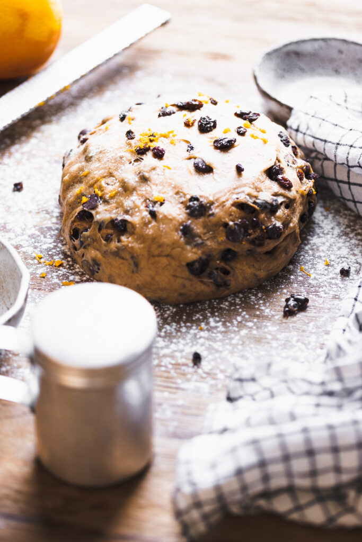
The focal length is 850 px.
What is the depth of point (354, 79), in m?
0.897
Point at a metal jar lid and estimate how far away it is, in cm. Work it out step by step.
Location: (91, 333)
Opposite edges: (34, 347), (156, 319)
Span in the image = sqrt((156 - 34)**2 + (347 - 319)**2) = 125 px
Physical span ~ 7.0 cm
Depth = focal length * physical span / span in the image = 850 * 7.0 / 125 = 47.6 cm
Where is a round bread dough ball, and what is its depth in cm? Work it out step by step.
Location: (185, 199)
Opposite edges: (62, 205), (314, 192)
Span in the image = sqrt((314 - 62)**2 + (205 - 192)**2) = 252 px
Physical span ~ 19.1 cm
Depth = focal length * physical span / span in the image = 850 * 19.1 / 252 = 64.4 cm
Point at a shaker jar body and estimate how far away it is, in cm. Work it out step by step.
Location: (96, 425)
Opposite edges: (41, 461), (151, 388)
Span in the image = sqrt((151 - 41)**2 + (461 - 388)**2) = 132 px
Physical span ~ 7.5 cm
Depth = focal length * physical span / span in the image = 850 * 7.5 / 132 = 48.3 cm
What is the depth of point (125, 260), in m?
0.627
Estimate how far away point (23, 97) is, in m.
0.818
